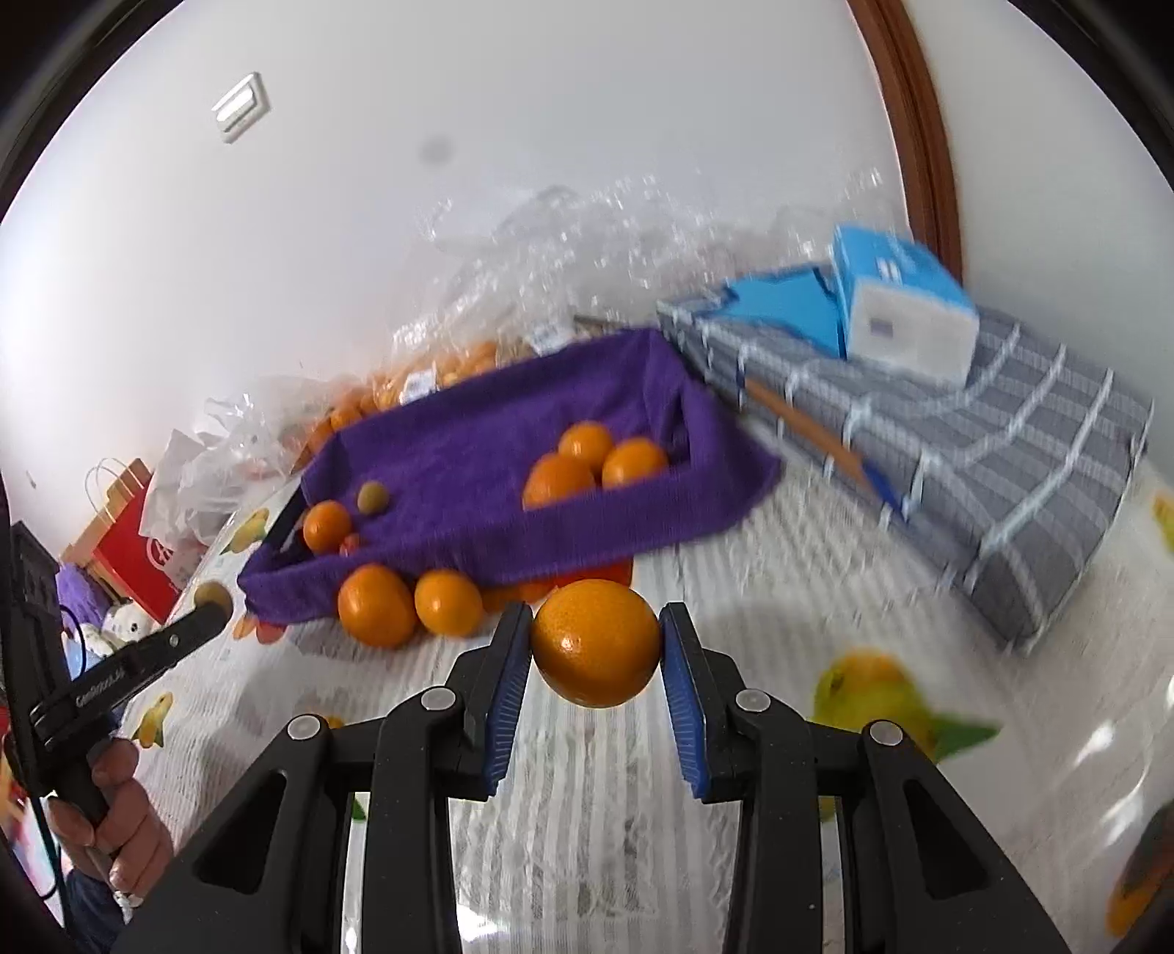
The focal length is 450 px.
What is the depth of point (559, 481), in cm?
22.2
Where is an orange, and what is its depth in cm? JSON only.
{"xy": [593, 637], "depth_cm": 10.5}
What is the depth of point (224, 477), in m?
0.369
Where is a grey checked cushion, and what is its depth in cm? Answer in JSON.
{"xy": [980, 445], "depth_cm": 16.5}
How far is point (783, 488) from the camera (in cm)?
22.2
